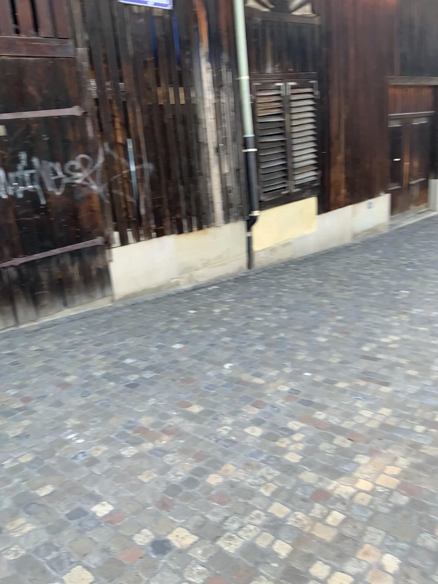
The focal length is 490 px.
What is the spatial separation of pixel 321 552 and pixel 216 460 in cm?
80

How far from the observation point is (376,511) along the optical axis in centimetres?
224

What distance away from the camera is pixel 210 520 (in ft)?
7.23

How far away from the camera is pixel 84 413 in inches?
128

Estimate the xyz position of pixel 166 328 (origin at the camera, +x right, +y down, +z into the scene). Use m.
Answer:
(-0.55, 0.39, 4.97)

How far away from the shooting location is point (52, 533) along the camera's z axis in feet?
7.00

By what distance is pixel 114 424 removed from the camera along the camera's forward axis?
3.09m

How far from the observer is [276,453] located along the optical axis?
2723 mm

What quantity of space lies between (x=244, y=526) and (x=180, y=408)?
3.98ft

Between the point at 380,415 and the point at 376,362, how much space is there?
92cm

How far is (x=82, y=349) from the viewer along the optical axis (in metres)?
4.47

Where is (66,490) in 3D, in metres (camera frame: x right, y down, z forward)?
(-0.77, 1.00, 2.44)

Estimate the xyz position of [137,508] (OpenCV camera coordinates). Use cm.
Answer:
(-39, 103, 229)

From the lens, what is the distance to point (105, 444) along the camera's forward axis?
2.85 metres

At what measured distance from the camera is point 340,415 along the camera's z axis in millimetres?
3139

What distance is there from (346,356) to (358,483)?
180 cm

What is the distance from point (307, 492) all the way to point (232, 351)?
2.01 metres
